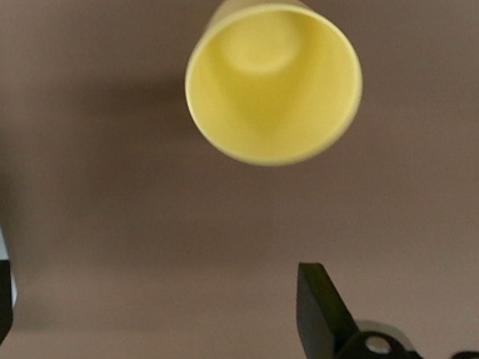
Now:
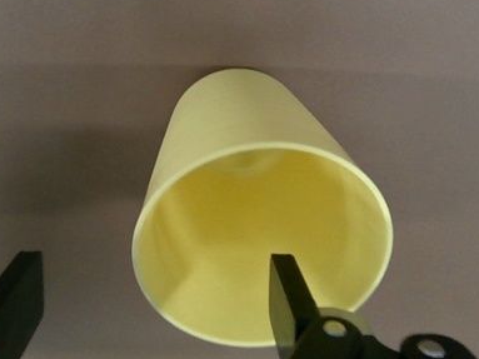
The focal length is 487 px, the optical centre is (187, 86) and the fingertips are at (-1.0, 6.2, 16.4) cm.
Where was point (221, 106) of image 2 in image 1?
[239, 0]
